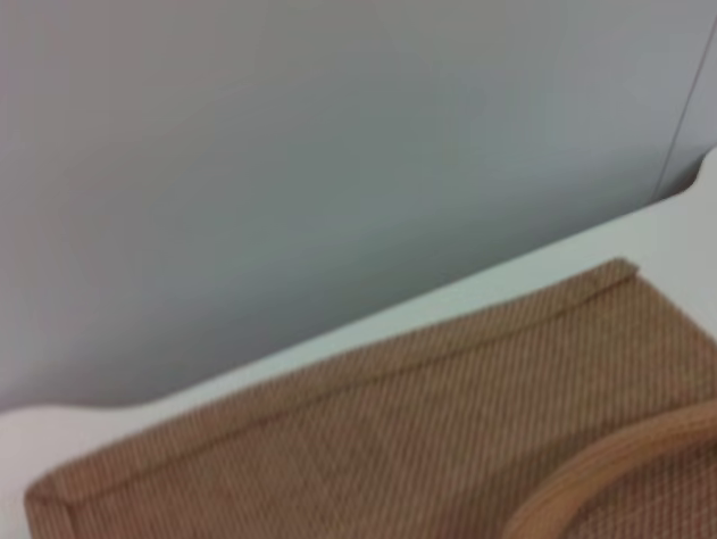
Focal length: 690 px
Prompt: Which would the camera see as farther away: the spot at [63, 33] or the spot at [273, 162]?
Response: The spot at [273, 162], by depth.

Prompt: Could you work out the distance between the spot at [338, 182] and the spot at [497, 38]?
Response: 90 mm or so.

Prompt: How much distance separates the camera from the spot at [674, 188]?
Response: Around 428 mm.

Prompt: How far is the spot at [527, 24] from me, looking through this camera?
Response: Looks like 297 mm.

